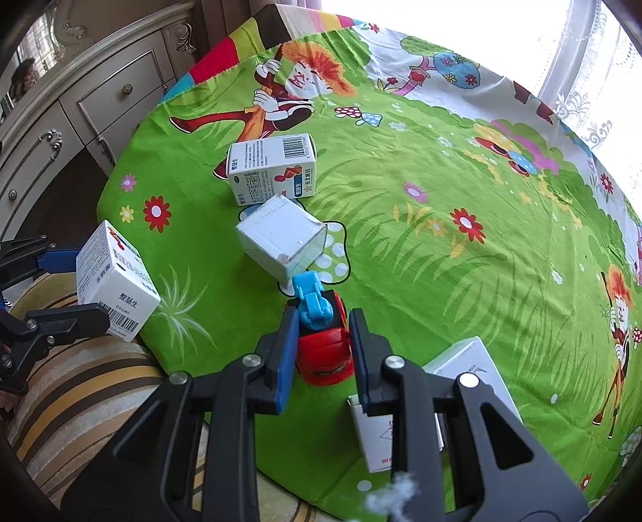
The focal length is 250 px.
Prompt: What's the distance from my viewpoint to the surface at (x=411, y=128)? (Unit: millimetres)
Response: 270 millimetres

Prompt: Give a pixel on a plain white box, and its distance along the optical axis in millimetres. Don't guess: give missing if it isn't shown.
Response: (x=281, y=241), 146 millimetres

